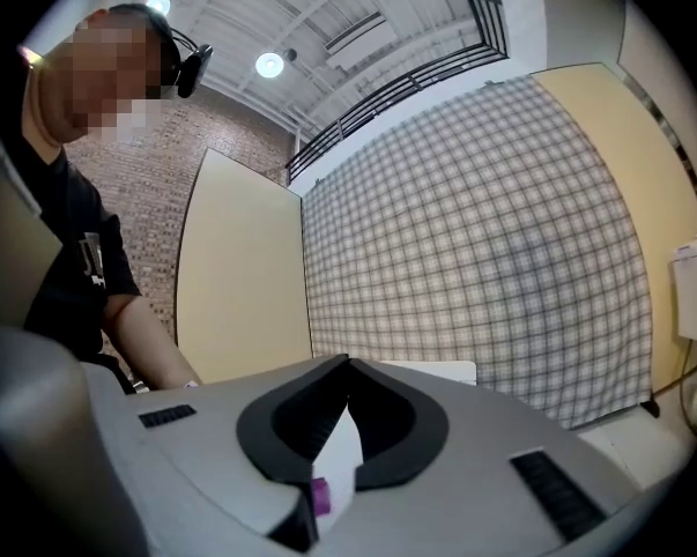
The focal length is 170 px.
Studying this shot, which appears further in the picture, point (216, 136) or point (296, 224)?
point (216, 136)

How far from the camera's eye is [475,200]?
616mm

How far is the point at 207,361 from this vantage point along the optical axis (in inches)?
26.51

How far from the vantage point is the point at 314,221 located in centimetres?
129.6

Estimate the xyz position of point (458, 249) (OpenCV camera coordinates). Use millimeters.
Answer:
(469, -124, 665)

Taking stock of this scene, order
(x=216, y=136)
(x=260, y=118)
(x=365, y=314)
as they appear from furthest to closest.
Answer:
(x=260, y=118) > (x=216, y=136) > (x=365, y=314)

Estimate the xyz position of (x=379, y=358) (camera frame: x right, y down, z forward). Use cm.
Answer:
(16.3, 42.5, 87.0)

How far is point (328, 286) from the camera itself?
115.8cm

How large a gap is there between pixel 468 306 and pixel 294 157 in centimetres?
364.9

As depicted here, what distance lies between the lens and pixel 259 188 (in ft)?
3.588

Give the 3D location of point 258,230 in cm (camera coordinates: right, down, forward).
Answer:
(-59.8, -31.4, 106.0)

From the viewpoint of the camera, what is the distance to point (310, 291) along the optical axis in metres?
1.296

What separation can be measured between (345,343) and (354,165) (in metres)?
1.171

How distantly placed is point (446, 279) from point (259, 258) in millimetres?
1057

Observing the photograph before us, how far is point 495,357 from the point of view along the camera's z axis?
54.5 cm

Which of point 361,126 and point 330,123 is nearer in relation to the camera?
point 361,126

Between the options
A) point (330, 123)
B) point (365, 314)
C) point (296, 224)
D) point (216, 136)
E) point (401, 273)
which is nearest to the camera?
point (401, 273)

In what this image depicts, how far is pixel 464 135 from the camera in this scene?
620 mm

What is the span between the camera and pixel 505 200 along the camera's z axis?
21.17 inches

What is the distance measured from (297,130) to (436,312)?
4815mm

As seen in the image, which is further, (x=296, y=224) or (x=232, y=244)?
(x=296, y=224)

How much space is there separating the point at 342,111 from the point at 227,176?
400.3 centimetres

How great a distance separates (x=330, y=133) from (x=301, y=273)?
8.672 feet
